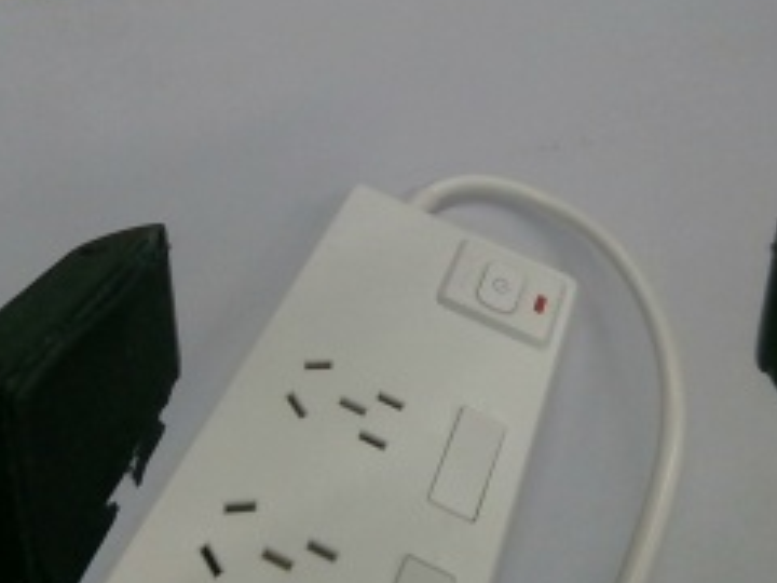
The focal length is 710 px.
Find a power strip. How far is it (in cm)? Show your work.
Location: (341, 497)
Endpoints: (226, 390), (510, 517)
Size in the image = sqrt((510 - 226)**2 + (517 - 390)**2) = 311 px
Actual size ~ 8.4 cm
Depth = focal length * actual size / size in the image = 710 * 8.4 / 311 = 19.2 cm
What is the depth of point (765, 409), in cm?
25.0
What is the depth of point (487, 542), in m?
0.182
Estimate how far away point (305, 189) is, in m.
0.274
